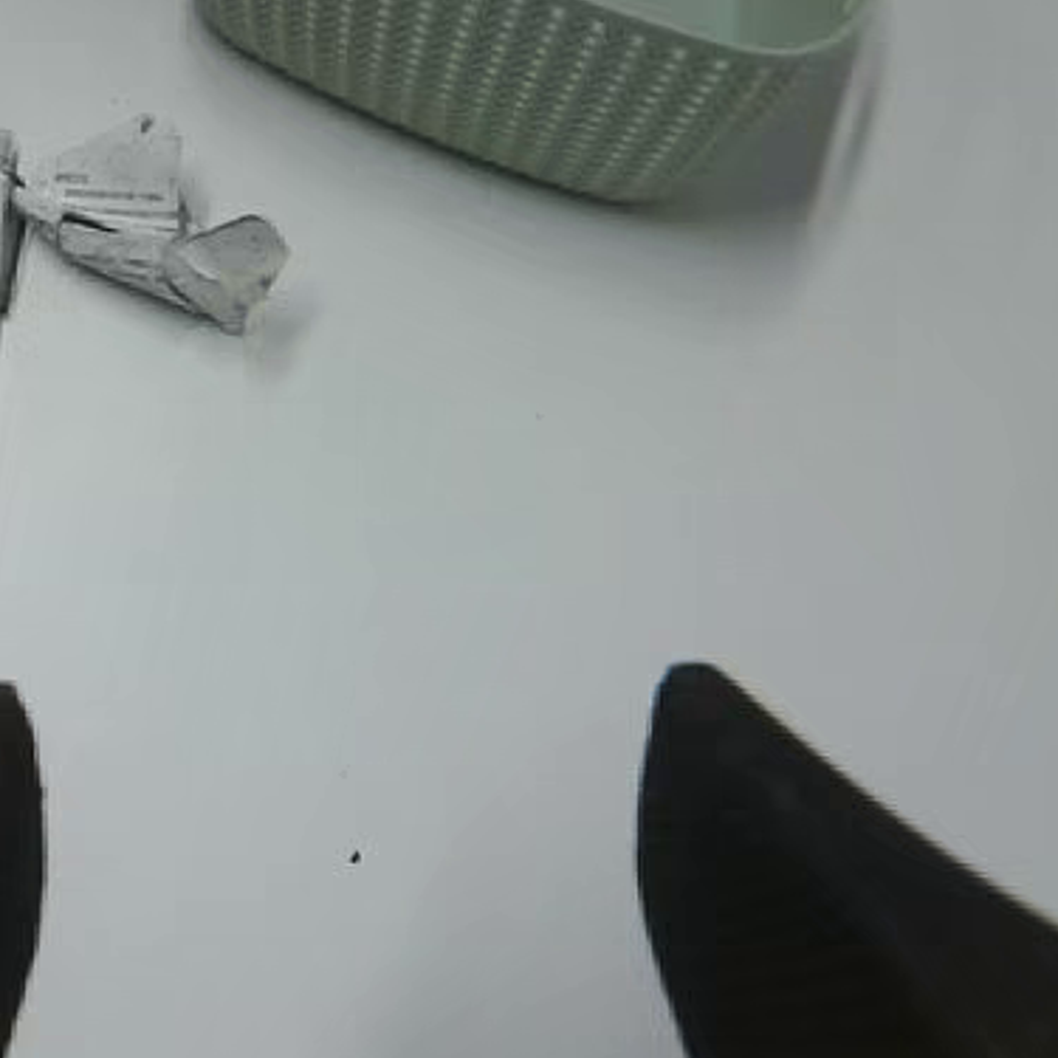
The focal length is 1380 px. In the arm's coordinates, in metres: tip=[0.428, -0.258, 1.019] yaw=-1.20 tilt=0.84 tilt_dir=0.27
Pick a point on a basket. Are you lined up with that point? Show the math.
Basket: pixel (585, 23)
Going straight down, the gripper lands at: (228, 971)
Gap right in the picture ≈ 0.083 m
Gap up in the picture ≈ 0.223 m
Picture right, in the arm's axes = (cos(yaw), sin(yaw)) = (cos(-1.20), sin(-1.20)) = (0.362, -0.932)
Picture up, in the arm's axes = (-sin(yaw), cos(yaw)) = (0.932, 0.362)
Move = gap right · picture right + gap up · picture up = 0.083 · (0.362, -0.932) + 0.223 · (0.932, 0.362) = (0.238, 0.003) m
New position = tip + move = (0.428, -0.258) + (0.238, 0.003) = (0.666, -0.255) m
Length of the move = √(0.238² + 0.003²) = 0.238 m
Lined up (within 0.02 m)? 0.238 ≥ 0.02, so no
